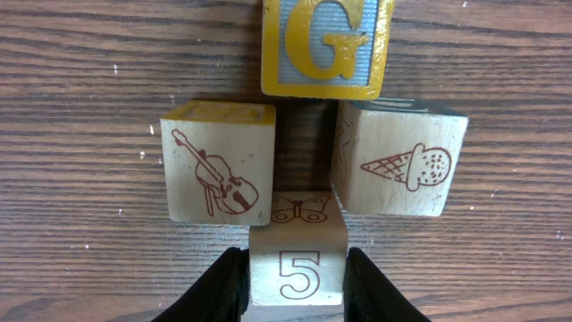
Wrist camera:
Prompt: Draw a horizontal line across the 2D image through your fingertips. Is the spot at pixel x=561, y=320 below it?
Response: yes

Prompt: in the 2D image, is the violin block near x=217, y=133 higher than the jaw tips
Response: yes

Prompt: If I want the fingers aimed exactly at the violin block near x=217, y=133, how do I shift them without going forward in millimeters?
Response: 17 mm to the left, 46 mm up

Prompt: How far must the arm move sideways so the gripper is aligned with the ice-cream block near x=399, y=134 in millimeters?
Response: 31 mm to the right

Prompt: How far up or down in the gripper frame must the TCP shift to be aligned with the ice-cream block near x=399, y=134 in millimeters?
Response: 45 mm up

